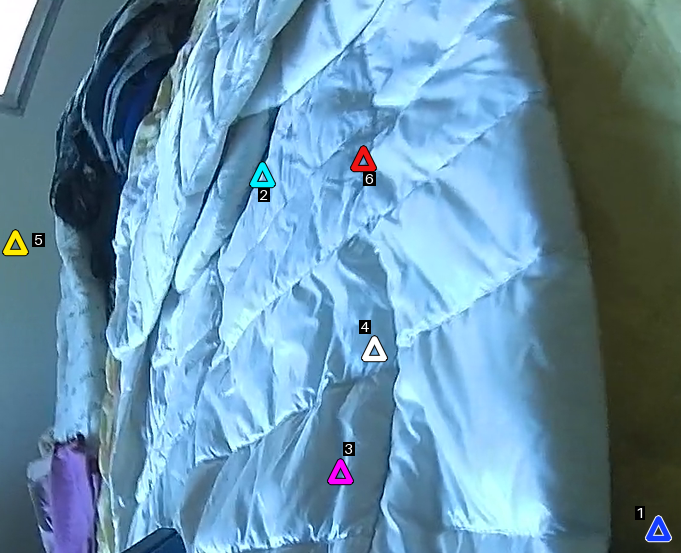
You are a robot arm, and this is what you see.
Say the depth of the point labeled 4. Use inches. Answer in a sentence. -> From the lens, the point labeled 4 is about 8.4 inches away.
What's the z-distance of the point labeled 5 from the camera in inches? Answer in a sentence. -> Relative to the camera, the point labeled 5 sits at a depth of 83.6 inches.
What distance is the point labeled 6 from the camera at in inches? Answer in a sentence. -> Seen from the camera, the point labeled 6 lies at a depth of 10.1 inches.
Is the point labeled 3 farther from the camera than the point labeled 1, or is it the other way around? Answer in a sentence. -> Seen from the camera, of the point labeled 3 and the point labeled 1 the further one is the point labeled 3.
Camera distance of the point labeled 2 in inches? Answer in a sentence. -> In camera coordinates, the point labeled 2 has a depth of 14.7 inches.
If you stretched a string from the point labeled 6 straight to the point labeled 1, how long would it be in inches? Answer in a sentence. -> Measured point to point, the point labeled 6 and the point labeled 1 are 7.1 inches apart.
